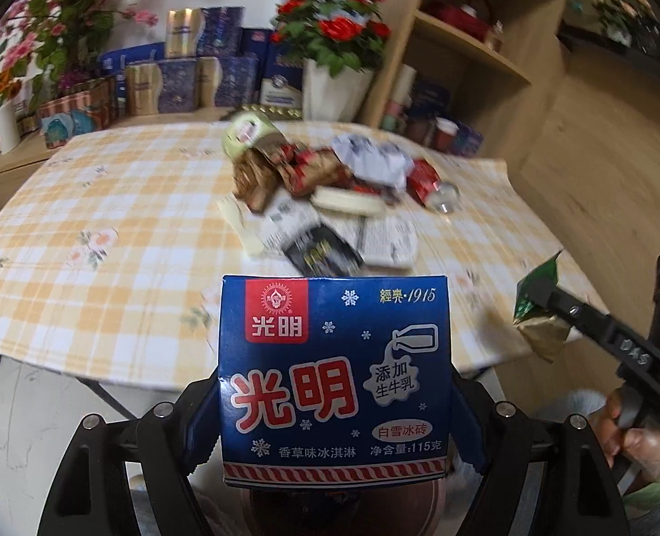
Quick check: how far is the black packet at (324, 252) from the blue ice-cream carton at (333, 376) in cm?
16.7 cm.
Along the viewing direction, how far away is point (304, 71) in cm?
56.0 cm.
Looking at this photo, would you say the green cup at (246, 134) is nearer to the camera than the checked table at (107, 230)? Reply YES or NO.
NO.
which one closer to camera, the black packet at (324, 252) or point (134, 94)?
The black packet at (324, 252).
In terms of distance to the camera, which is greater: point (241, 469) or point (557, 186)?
Point (557, 186).
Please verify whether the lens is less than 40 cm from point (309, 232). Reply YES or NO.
YES.
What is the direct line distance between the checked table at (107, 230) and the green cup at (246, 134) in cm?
21.6 cm.
